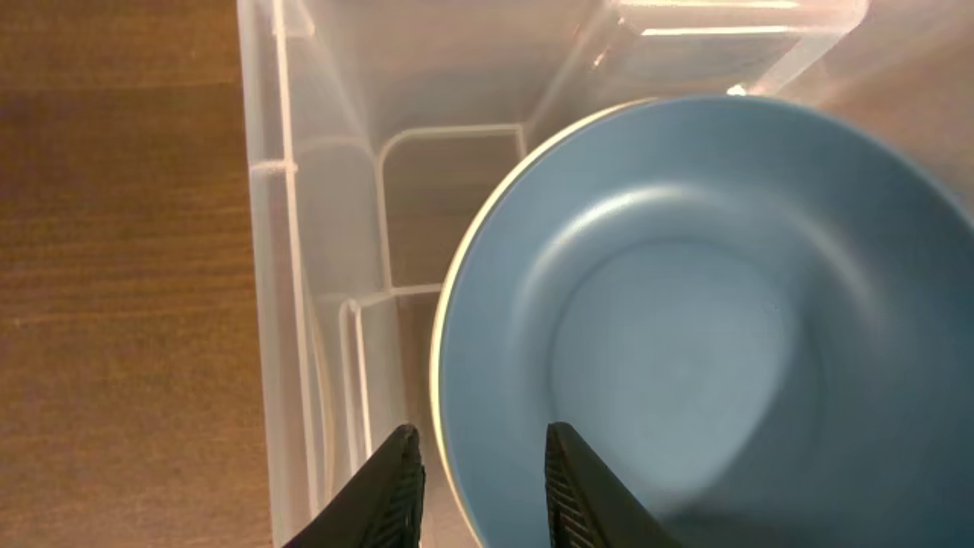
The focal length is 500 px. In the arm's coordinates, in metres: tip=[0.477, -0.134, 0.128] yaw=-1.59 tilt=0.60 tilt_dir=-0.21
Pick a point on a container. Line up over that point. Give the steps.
Container: at (407, 92)
Going straight down, the gripper lands at: (459, 404)
Error right in the picture ≈ -0.024 m
Error up in the picture ≈ 0.140 m
Picture right, in the arm's axes = (cos(yaw), sin(yaw)) = (cos(-1.59), sin(-1.59)) = (-0.019, -1.000)
Picture up, in the arm's axes = (-sin(yaw), cos(yaw)) = (1.000, -0.019)
Move = error right × picture right + error up × picture up = -0.024 × (-0.019, -1.000) + 0.140 × (1.000, -0.019) = (0.140, 0.021) m
New position = tip + move = (0.477, -0.134) + (0.140, 0.021) = (0.617, -0.113) m
Length of the move = √(0.140² + 0.021²) = 0.142 m
Already lined up (within 0.02 m)? 0.142 ≥ 0.02, so no
